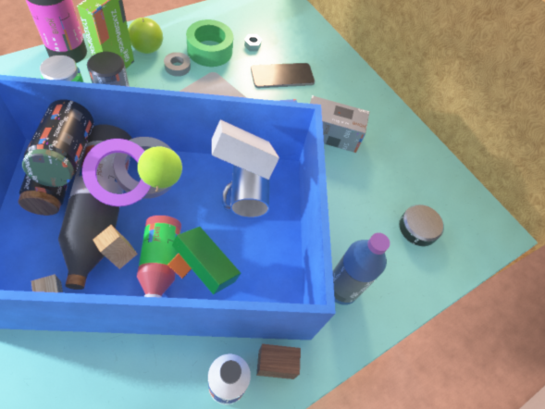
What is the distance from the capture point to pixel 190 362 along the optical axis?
0.712 metres

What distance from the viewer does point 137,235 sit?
0.810 meters

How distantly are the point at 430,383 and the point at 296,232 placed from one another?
1.122m

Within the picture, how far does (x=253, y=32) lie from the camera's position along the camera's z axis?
1146 millimetres

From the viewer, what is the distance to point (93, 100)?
787mm

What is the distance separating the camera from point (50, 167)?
69.8cm

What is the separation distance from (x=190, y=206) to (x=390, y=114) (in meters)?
0.549

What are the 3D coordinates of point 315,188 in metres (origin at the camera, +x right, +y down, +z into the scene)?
(0.076, -0.028, 0.745)

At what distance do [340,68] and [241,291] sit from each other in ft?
2.156

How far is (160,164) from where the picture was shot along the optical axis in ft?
2.248

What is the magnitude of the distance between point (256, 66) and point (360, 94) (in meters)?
0.270

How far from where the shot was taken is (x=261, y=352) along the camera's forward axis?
2.236ft

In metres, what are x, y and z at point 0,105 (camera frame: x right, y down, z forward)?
(-0.498, -0.182, 0.778)

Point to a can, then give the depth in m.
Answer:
[421, 225], 0.866 m

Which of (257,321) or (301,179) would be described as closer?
(257,321)

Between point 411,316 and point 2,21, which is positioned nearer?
point 411,316

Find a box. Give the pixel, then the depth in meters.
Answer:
[342,124], 0.927 meters

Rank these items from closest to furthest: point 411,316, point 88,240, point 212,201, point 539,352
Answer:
point 88,240, point 411,316, point 212,201, point 539,352

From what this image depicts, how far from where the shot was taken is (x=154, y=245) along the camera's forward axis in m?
0.736

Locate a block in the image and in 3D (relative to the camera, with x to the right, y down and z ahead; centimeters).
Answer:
(278, 361), at (1.0, 25.0, 67.8)
